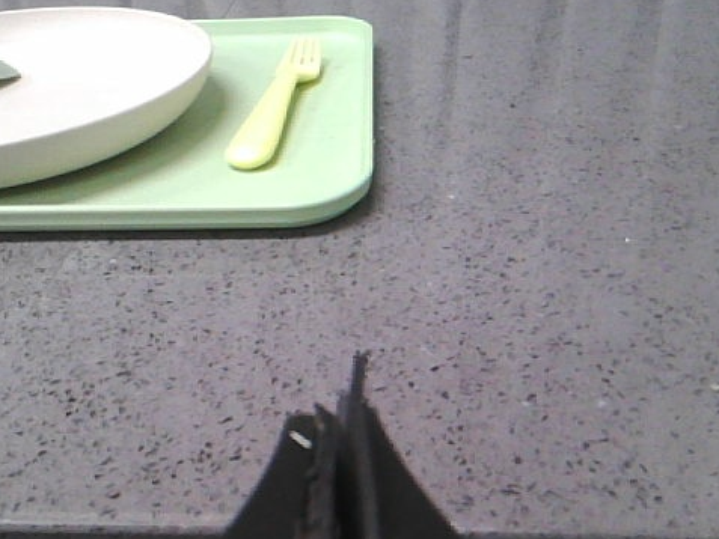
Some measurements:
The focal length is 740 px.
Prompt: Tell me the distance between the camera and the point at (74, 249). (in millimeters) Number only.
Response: 281

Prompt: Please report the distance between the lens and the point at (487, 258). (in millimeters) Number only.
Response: 269

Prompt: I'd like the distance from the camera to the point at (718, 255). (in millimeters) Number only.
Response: 268

